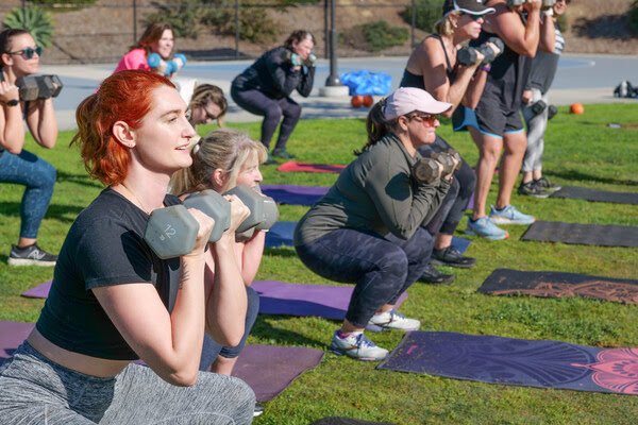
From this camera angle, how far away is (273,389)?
4.62 metres

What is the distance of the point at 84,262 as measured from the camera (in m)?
2.71

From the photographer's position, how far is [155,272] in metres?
2.84

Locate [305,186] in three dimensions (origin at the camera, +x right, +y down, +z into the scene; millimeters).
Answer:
(-127, -249, 9828)

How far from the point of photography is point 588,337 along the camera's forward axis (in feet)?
17.6

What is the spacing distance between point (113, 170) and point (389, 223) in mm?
2415

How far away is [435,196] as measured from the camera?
211 inches

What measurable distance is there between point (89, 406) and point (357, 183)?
2531mm

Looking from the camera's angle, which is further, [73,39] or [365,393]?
[73,39]

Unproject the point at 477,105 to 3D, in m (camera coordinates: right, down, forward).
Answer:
(1.18, -0.79, 7.64)

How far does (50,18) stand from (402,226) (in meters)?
28.3

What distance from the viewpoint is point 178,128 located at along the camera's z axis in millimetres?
2861

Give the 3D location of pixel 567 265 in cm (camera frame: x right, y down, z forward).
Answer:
(171, 36, 706)

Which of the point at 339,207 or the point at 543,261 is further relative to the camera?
the point at 543,261

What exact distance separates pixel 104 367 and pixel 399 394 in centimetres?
204

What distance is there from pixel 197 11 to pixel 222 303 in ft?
113

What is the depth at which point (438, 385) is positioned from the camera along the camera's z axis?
4711 millimetres

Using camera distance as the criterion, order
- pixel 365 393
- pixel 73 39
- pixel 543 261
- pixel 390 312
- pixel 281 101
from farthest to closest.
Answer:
pixel 73 39
pixel 281 101
pixel 543 261
pixel 390 312
pixel 365 393

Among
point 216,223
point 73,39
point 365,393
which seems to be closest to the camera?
point 216,223

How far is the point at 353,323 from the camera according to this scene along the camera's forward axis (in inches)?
201

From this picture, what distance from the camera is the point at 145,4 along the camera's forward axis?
38.2 metres

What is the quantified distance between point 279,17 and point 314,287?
111 feet

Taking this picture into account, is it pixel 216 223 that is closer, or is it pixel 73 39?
pixel 216 223
